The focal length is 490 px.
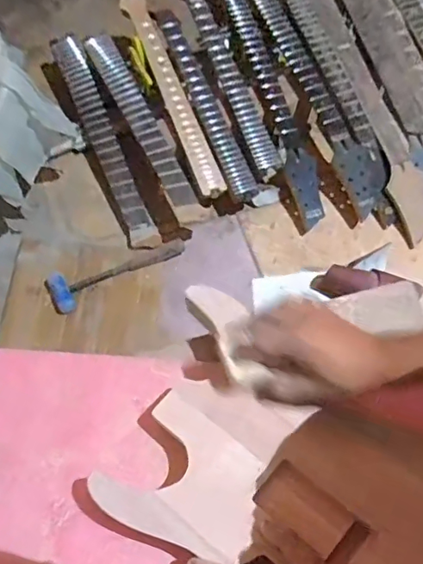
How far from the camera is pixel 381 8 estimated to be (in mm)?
1324

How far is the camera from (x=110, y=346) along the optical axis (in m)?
1.020

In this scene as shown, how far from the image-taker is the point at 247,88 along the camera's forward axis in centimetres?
124.9

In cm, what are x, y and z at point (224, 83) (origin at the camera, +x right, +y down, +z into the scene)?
(3.8, -41.5, 126.3)

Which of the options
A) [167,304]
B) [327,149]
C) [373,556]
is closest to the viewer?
[373,556]

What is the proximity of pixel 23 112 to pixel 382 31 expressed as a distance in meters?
0.818

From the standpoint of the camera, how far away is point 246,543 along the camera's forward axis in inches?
16.93

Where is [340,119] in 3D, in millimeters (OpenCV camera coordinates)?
(294, -330, 1193)

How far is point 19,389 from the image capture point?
1.865ft

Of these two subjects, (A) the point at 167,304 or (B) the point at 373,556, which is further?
(A) the point at 167,304

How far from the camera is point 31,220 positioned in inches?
46.44

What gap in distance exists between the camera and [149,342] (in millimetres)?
1035

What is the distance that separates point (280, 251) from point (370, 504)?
0.716 meters

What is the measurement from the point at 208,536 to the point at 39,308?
729 millimetres

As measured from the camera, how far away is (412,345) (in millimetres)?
447

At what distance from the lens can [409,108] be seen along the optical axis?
1.217 metres

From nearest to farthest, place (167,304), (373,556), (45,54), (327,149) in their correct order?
(373,556) → (167,304) → (327,149) → (45,54)

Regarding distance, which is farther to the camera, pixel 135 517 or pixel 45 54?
pixel 45 54

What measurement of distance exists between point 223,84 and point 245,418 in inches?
37.53

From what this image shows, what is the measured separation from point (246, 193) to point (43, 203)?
0.453 meters

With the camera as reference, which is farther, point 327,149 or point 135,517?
point 327,149

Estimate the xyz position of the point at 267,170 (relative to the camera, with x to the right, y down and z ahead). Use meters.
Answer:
(0.130, -0.219, 1.168)

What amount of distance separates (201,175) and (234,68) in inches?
10.55
